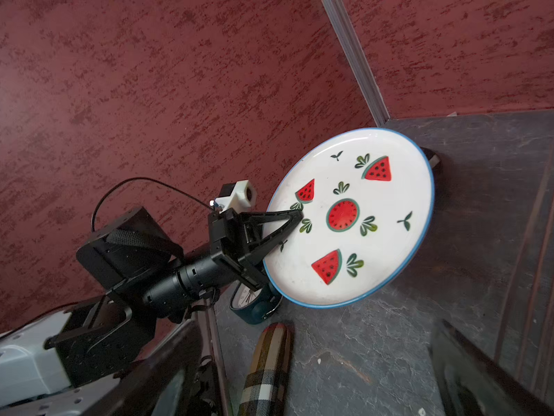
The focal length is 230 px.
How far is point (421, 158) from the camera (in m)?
0.225
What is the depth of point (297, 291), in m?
0.237
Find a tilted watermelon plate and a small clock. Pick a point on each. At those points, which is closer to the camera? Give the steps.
Tilted watermelon plate: pixel (351, 219), depth ≈ 25.3 cm
Small clock: pixel (251, 302), depth ≈ 42.9 cm
Depths: 25.3 < 42.9
Closer: tilted watermelon plate
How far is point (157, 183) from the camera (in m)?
0.530
